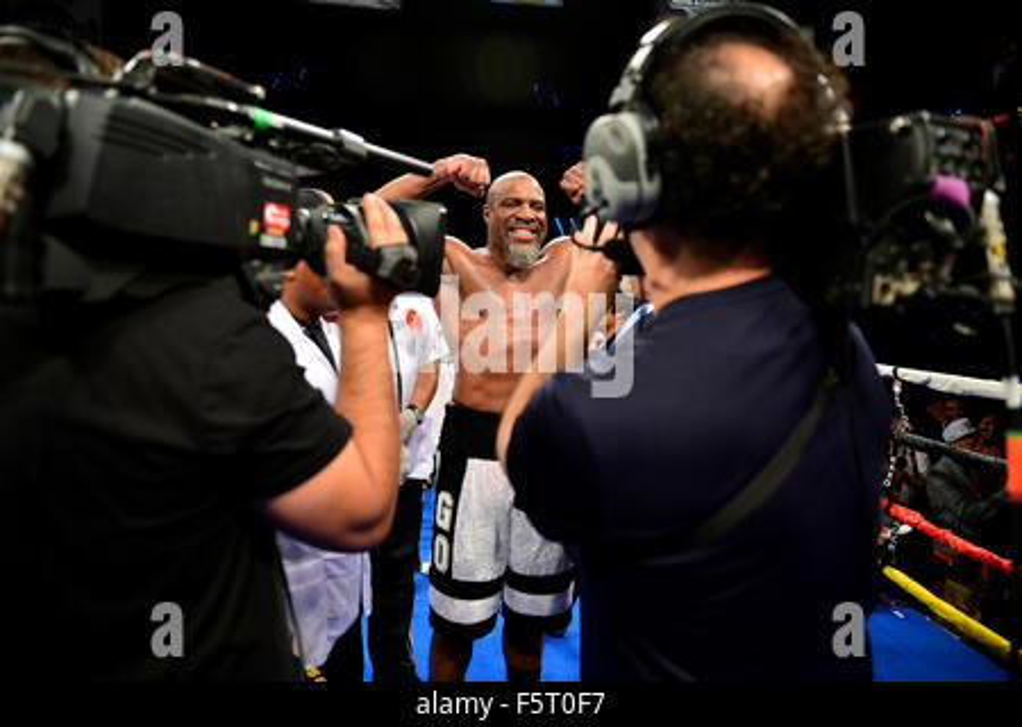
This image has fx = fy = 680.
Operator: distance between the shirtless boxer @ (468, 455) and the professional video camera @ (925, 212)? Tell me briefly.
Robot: Looks like 147 cm.
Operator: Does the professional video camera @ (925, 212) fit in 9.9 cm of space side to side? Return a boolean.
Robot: False
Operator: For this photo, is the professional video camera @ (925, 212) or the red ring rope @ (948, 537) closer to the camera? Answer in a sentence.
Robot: The professional video camera is nearer the lens.
